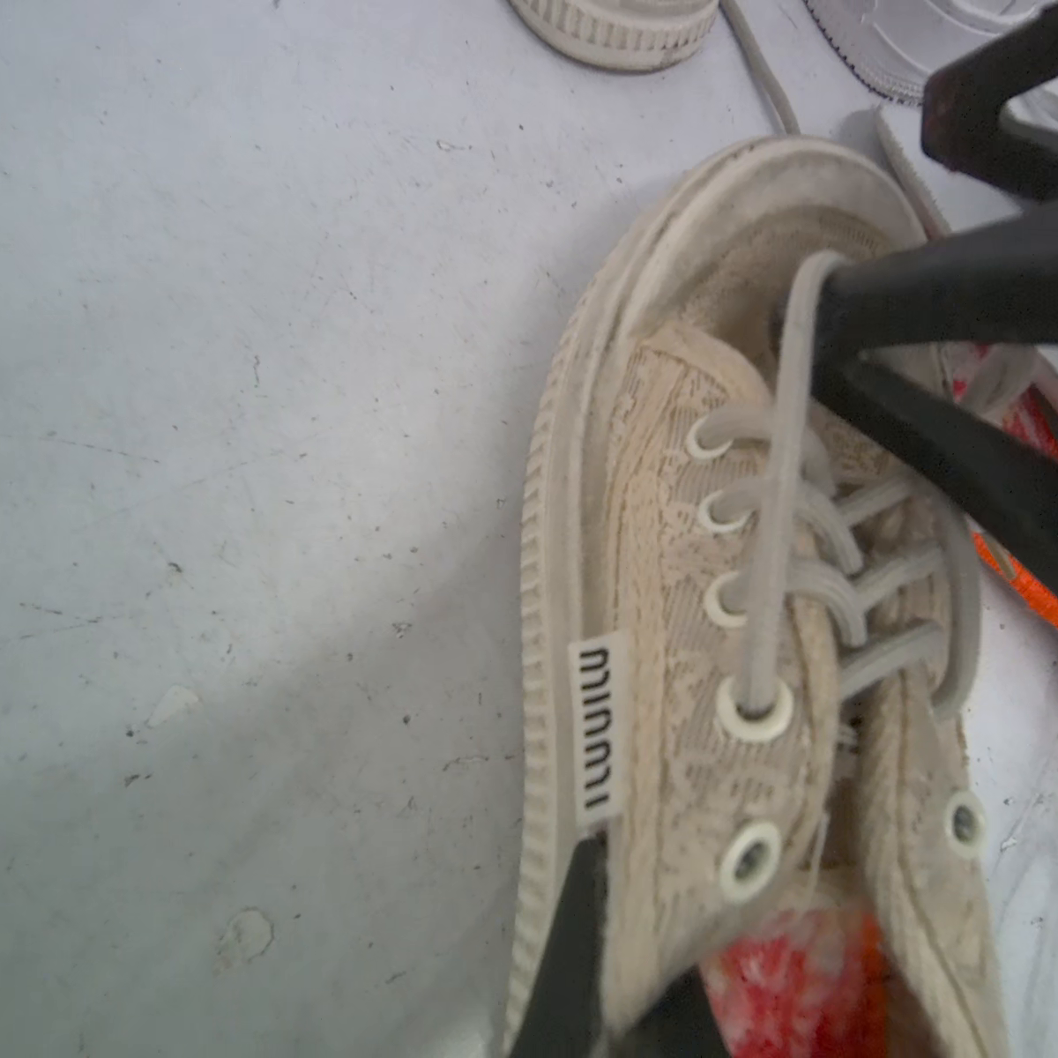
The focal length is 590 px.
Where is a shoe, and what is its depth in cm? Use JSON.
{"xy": [752, 575], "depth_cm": 8.6}
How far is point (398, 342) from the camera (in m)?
0.155
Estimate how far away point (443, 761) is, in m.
0.136
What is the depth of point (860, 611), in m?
0.091
